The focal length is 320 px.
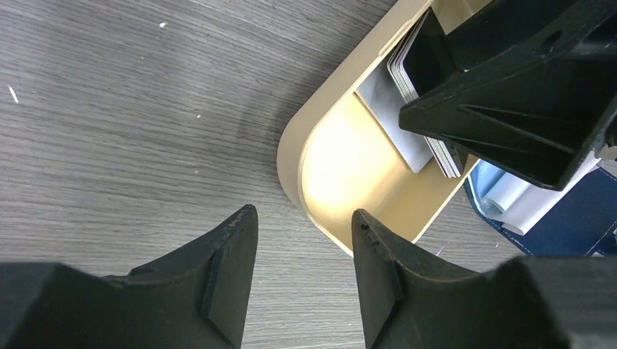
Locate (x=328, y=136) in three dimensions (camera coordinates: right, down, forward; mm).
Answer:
(12, -25, 192)

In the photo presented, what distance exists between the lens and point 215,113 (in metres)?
0.168

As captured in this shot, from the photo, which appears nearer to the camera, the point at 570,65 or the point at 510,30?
the point at 570,65

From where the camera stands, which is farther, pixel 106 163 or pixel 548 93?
pixel 106 163

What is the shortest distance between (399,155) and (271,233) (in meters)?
0.101

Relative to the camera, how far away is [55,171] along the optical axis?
146 mm

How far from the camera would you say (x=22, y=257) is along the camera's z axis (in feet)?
0.489

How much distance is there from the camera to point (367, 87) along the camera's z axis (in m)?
0.183

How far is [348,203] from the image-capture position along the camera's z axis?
0.697ft

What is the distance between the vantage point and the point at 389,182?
21.9 cm

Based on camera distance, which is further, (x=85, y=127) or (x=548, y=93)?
(x=85, y=127)

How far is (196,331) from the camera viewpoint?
0.068m

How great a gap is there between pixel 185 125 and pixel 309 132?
6.7cm

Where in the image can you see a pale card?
(393, 123)

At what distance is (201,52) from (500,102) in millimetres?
141

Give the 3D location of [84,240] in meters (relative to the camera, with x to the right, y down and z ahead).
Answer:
(-0.113, 0.032, 0.158)

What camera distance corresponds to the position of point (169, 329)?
0.058 m

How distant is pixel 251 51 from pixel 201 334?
0.463ft
